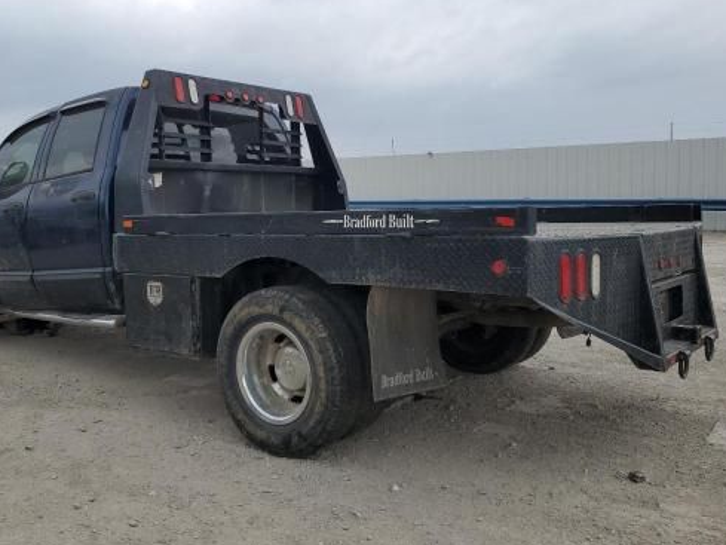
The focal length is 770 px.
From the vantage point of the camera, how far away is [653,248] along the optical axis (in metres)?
4.19

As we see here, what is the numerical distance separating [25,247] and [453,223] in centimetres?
396

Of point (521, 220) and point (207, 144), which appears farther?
point (207, 144)

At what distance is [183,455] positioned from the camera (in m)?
4.20

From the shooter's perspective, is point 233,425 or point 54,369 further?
point 54,369

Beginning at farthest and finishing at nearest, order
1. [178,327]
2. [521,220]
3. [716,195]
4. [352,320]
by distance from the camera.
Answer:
[716,195] > [178,327] > [352,320] > [521,220]

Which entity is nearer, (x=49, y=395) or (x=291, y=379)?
(x=291, y=379)

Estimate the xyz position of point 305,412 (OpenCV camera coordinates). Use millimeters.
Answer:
(-299, 716, 3974)

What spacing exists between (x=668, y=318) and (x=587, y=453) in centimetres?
89

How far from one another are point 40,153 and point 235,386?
301 centimetres

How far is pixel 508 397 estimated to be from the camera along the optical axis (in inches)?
210

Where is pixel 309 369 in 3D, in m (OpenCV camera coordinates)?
(-0.27, 0.49, 3.94)

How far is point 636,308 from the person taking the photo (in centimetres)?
395

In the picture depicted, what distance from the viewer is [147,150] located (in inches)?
202

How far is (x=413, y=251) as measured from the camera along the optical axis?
3.60 metres

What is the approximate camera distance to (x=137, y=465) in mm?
4035

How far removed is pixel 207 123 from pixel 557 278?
3.32 metres

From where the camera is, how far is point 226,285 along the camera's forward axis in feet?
15.5

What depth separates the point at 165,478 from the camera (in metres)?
3.86

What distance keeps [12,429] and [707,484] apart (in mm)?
3842

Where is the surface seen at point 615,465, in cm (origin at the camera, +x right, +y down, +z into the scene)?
(130, 99, 409)

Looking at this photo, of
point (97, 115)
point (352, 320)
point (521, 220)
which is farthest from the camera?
point (97, 115)

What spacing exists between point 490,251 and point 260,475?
1.64 meters
